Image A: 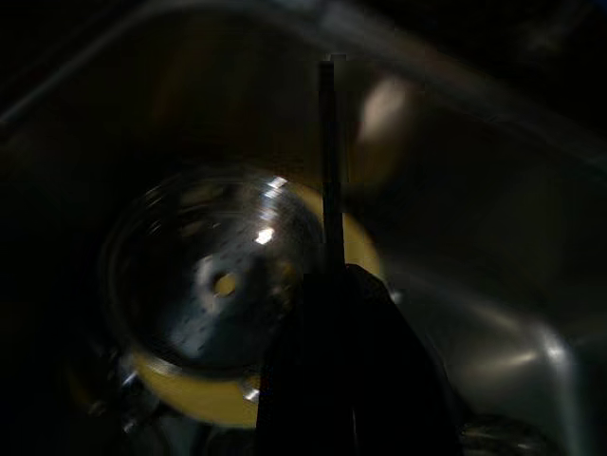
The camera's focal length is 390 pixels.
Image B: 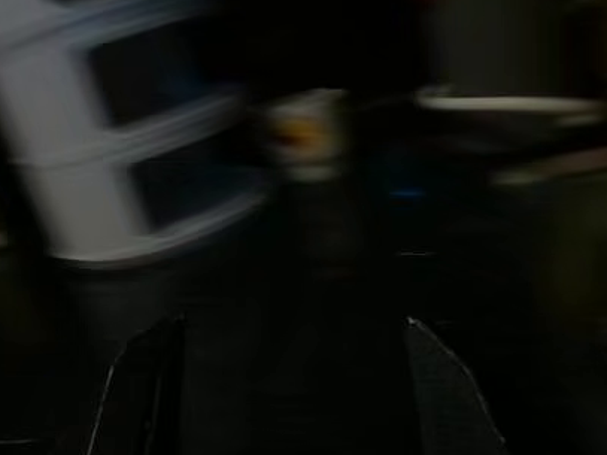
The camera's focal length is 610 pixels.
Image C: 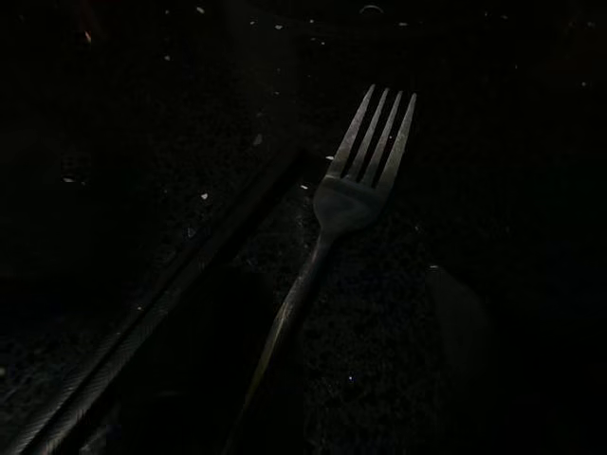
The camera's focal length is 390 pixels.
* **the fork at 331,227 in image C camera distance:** 11.8 cm.
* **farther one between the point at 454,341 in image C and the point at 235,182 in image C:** The point at 235,182 in image C.
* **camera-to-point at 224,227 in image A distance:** 31.9 cm.
